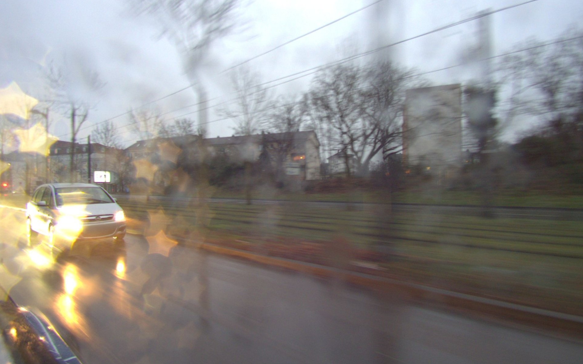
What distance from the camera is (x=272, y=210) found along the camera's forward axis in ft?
58.8

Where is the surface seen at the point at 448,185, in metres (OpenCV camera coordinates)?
(12.24, 0.24, 24.00)

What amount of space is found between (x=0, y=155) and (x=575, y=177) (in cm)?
4802

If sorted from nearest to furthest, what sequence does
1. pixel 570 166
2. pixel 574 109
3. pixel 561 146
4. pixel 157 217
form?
pixel 157 217 → pixel 574 109 → pixel 570 166 → pixel 561 146

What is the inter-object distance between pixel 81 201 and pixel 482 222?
1321 cm

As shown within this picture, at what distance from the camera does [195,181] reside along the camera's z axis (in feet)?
162

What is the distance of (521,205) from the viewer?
18343 millimetres

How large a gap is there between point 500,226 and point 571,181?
14.5 metres

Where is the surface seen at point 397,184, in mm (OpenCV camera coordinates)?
(9221, 174, 26648)

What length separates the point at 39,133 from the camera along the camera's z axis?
23.7 meters

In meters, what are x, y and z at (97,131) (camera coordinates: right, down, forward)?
(-23.86, -6.02, 36.96)

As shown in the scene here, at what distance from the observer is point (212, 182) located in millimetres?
45221

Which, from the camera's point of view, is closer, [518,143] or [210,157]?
[518,143]

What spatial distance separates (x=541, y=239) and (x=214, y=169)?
150ft

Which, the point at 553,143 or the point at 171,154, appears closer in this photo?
the point at 553,143

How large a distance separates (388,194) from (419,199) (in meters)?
2.77

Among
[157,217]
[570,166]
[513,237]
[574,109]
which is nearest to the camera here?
[513,237]

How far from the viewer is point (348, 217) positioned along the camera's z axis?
13356 mm

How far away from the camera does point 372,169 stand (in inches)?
1181

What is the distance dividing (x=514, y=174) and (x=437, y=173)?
675 centimetres

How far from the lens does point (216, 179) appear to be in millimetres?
44420

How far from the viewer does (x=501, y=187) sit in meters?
21.6

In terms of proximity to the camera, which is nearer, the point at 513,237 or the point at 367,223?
the point at 513,237
